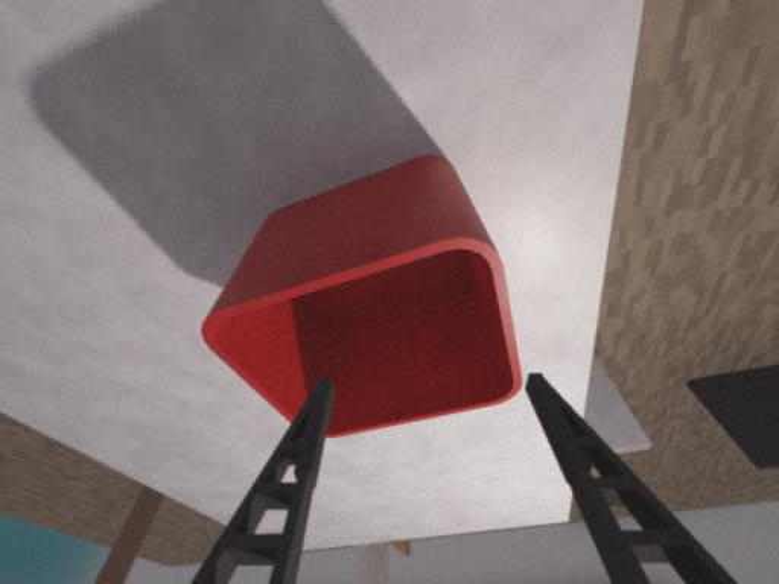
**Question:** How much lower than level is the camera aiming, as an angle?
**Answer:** 51°

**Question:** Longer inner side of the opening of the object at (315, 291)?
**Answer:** 161 mm

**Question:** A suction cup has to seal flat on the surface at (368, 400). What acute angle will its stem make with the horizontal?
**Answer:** 0°

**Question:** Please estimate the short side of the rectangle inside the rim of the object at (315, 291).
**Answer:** 137 mm

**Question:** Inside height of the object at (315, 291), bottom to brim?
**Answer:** 119 mm

